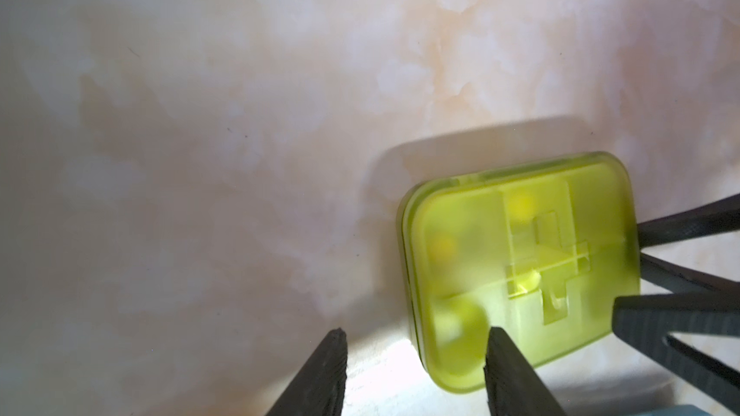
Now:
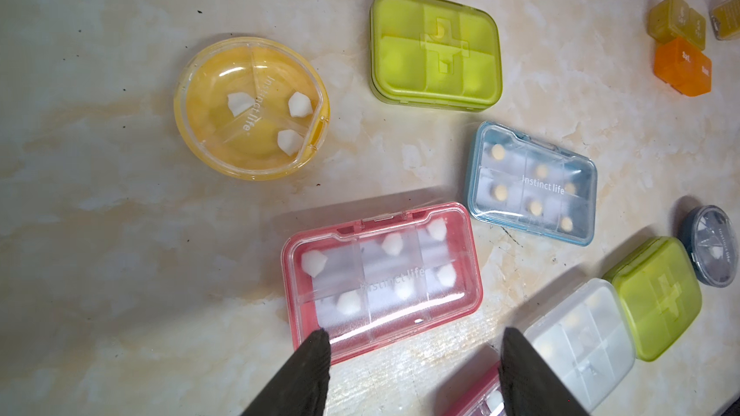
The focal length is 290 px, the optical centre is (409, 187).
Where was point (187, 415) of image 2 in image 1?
out of view
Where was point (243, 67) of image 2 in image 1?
out of view
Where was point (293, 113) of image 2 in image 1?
out of view
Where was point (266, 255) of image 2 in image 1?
out of view
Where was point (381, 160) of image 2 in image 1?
out of view
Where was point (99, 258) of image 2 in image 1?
out of view
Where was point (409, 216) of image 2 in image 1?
out of view
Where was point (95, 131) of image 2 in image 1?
out of view
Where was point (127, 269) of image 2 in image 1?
out of view
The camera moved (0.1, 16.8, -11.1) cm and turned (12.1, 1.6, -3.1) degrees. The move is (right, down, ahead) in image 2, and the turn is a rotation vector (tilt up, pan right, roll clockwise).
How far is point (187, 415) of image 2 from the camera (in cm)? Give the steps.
Same point in image 1: out of view, so can't triangulate
Depth ≈ 14.4 cm
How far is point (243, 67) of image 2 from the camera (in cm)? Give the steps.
Same point in image 1: out of view, so can't triangulate
Depth ≈ 16.2 cm
